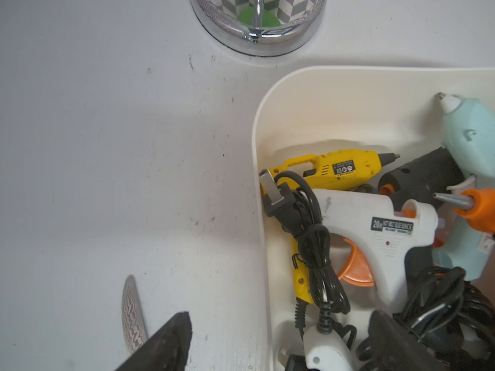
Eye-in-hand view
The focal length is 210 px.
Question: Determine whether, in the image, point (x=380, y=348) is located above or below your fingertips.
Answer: Below

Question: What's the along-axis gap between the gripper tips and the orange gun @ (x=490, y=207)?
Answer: 0.06 metres

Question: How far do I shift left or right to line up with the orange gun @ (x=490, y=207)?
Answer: 0.16 metres to the right

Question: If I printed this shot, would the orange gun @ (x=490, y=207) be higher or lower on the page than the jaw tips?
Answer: Higher

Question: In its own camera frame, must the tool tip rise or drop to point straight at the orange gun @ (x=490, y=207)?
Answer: Up

